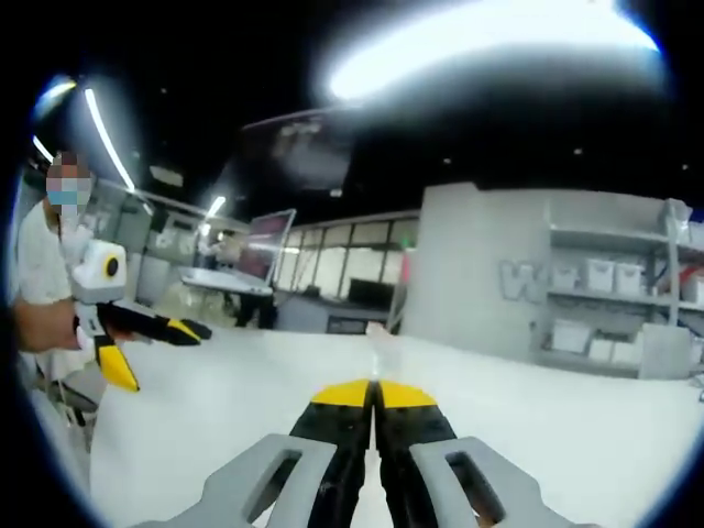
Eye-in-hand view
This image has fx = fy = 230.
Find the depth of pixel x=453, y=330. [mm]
2691 mm
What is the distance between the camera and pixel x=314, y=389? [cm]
36.0 cm
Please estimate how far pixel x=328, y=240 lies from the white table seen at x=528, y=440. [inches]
202.9 in
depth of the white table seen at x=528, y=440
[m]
0.224 m
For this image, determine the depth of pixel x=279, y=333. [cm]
69.2 cm
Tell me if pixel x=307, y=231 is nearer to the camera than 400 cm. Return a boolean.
False
